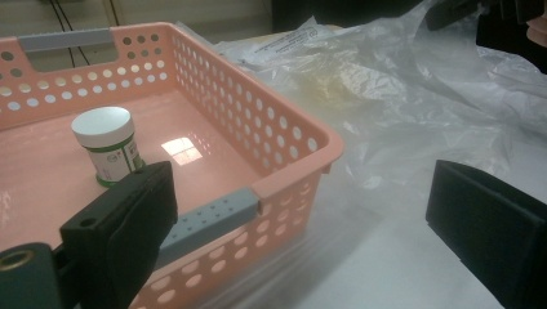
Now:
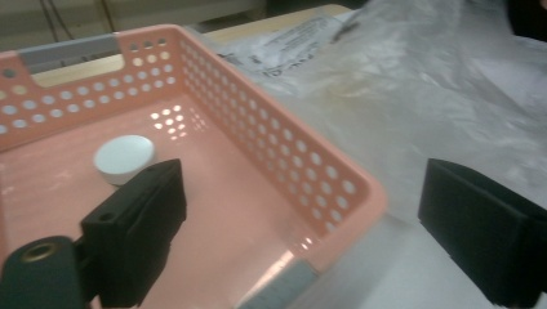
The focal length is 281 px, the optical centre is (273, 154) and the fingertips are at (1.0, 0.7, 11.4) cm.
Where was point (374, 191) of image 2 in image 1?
[331, 139]
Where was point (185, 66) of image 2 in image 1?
[176, 62]
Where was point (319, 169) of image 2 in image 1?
[287, 133]
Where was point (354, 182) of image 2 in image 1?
[316, 137]
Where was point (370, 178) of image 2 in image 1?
[330, 130]
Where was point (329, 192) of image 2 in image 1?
[296, 155]
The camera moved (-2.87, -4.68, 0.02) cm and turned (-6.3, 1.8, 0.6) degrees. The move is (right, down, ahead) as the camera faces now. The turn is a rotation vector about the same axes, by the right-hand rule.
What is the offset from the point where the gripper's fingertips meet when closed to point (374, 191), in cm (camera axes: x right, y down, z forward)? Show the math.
Same point in image 1: (331, 139)
Lens distortion: small
Corrected for the turn = (331, 139) rotated by (6.3, -1.8, -0.6) degrees = (322, 107)
Parallax in y = 107 − 191 = -84 px
Pixels from centre = 107 − 154 = -47 px
Depth = (focal length × move down − pixels from centre × move ahead) ÷ parallax = (281 × (-4.68) − (-47) × 0.02) ÷ (-84) = (-1315.08 − (-0.94)) ÷ (-84) = -1314.14 ÷ (-84) = 15.6 cm
Right of the camera = (x − centre x) × depth ÷ focal length = (374 − 273) × 15.6 ÷ 281 = 5.6 cm
Down from the camera = (y − centre y) × depth ÷ focal length = (191 − 154) × 15.6 ÷ 281 = 2.1 cm
From the fingertips = (right, down, depth) − fingertips = (5.6, 2.1, 15.6) − (1.0, 0.7, 11.4) = (4.6, 1.4, 4.2) cm
Would closing now pinch that exact spot? no
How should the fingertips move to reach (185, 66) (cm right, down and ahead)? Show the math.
Same point in image 1: (176, 62)
Lens distortion: small
Corrected for the turn = (176, 62) rotated by (6.3, -1.8, -0.6) degrees = (160, 26)
Parallax in y = 26 − 66 = -40 px
Pixels from centre = 26 − 154 = -128 px
Depth = (focal length × move down − pixels from centre × move ahead) ÷ parallax = (281 × (-4.68) − (-128) × 0.02) ÷ (-40) = (-1315.08 − (-2.56)) ÷ (-40) = -1312.52 ÷ (-40) = 32.8 cm
Right of the camera ≈ -10.4 cm
Down from the camera ≈ -10.4 cm
From the fingertips = (right, down, depth) − fingertips = (-10.4, -10.4, 32.8) − (1.0, 0.7, 11.4) = (-11.4, -11.1, 21.4) cm
Would closing now pinch that exact spot? no
